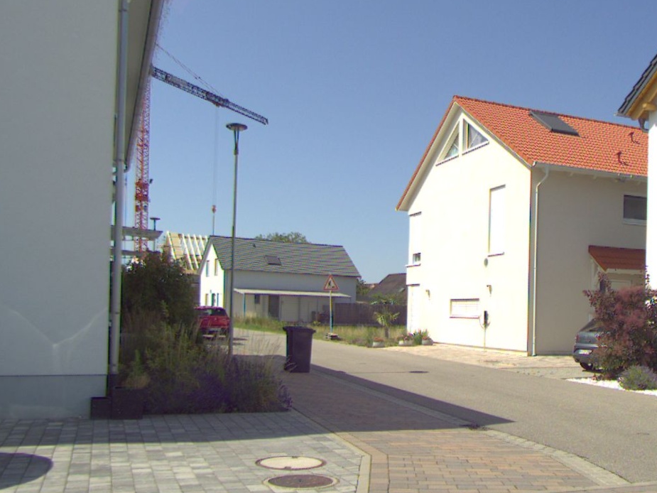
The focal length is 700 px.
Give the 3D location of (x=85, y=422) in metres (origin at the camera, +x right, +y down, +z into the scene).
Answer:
(-2.96, 2.09, 8.91)

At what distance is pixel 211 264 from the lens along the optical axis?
66725 mm

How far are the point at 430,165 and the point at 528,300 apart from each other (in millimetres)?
8772

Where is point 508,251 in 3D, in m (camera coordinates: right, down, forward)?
(5.84, 0.11, 22.26)

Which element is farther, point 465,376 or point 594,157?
point 594,157

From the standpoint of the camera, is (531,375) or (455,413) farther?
(531,375)

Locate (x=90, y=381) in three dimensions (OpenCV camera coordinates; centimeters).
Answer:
(-301, 167, 930)

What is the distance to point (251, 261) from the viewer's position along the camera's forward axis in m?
64.8

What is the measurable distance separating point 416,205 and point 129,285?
1577 cm

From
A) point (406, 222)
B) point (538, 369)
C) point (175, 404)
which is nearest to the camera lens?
point (175, 404)

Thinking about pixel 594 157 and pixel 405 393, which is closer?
pixel 405 393

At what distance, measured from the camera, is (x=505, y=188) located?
22.7 metres

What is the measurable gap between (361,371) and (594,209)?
10.9 m

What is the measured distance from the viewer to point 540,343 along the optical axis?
21.4 m

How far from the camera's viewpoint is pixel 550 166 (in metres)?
21.8

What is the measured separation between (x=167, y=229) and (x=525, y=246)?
6316cm

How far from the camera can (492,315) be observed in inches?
904

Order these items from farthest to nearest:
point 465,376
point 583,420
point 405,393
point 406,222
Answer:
1. point 406,222
2. point 465,376
3. point 405,393
4. point 583,420

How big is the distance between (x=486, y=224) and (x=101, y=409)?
17229 millimetres

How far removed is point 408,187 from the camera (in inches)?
1195

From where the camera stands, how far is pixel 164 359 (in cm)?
1097

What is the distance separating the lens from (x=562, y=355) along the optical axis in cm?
1982

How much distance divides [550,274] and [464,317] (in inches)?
164
